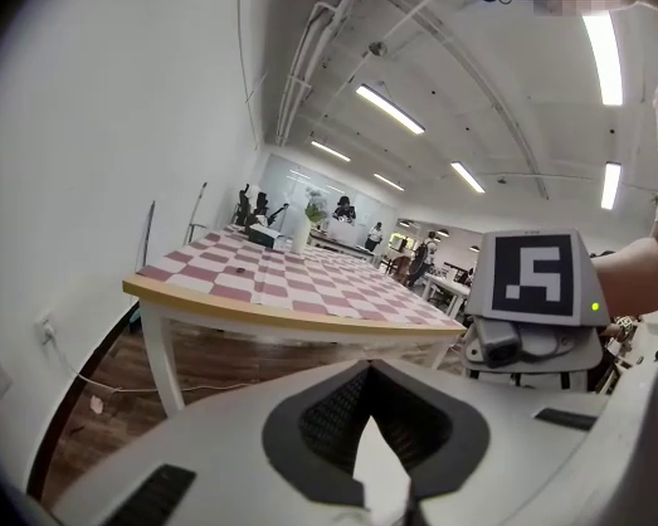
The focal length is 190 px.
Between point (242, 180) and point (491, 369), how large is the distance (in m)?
4.34

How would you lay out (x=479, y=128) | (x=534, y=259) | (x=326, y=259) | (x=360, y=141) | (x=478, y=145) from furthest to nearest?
1. (x=360, y=141)
2. (x=478, y=145)
3. (x=479, y=128)
4. (x=326, y=259)
5. (x=534, y=259)

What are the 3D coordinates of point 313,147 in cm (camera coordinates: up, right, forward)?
(299.4, -46.5, 458.8)

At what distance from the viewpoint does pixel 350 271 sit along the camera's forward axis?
3.056 ft

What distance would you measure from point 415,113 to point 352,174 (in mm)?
2392

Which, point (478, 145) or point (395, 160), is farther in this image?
point (395, 160)

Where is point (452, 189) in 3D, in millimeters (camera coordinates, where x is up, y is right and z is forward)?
(2028, 3237, 4260)

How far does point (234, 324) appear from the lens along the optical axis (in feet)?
1.16

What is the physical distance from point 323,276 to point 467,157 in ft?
14.75

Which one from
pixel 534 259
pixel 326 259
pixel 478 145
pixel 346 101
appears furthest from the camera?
pixel 346 101

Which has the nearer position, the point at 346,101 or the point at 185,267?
the point at 185,267

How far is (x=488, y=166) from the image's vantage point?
2.98 meters

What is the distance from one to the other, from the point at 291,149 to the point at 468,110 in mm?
4012

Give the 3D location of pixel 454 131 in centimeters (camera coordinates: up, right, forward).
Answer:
(250.2, 223.1, 264.5)

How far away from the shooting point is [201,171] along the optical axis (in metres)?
1.61

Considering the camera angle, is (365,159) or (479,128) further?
(365,159)

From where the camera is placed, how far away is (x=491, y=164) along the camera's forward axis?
2.87 m

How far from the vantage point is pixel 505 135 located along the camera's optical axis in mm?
1967

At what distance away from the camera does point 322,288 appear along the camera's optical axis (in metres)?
0.58

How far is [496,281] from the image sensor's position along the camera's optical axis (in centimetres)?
9.9

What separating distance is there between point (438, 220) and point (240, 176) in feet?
15.60

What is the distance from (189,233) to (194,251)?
0.94 metres

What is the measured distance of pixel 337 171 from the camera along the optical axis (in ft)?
15.92
